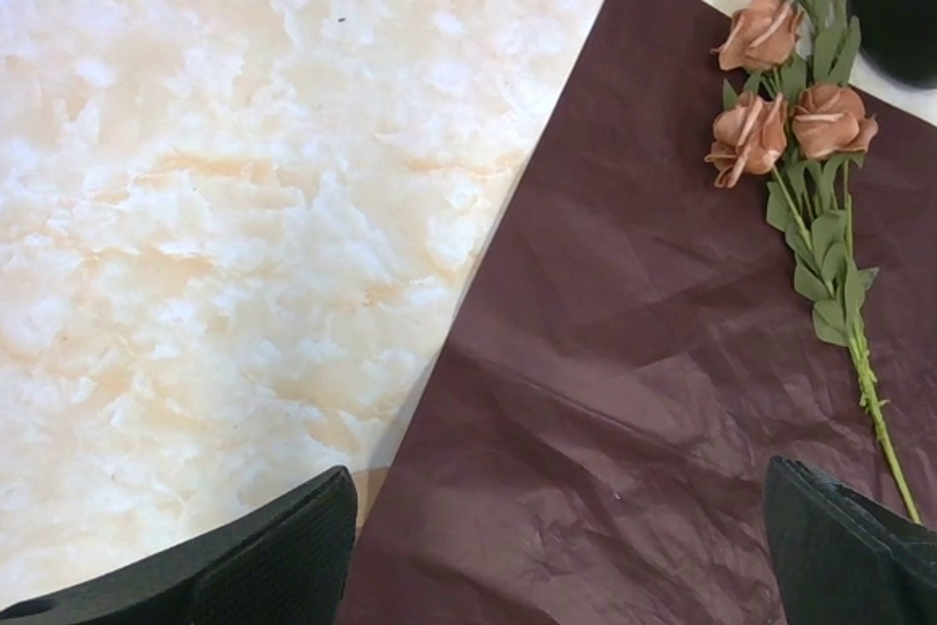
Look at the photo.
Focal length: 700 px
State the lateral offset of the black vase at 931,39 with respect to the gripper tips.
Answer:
right by 8.5 in
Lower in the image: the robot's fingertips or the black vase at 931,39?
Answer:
the robot's fingertips
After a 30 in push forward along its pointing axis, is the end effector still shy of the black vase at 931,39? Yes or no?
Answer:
no
